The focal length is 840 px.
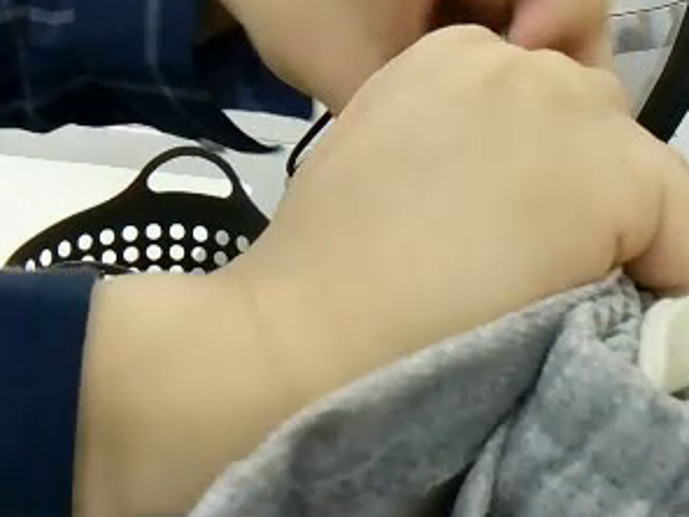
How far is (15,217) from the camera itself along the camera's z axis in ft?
3.951

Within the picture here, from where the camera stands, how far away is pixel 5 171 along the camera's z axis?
1374 millimetres

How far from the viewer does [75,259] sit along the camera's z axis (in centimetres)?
77.6

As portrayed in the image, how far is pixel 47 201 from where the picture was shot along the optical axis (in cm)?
127.2

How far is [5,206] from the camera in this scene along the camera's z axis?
1.246 metres
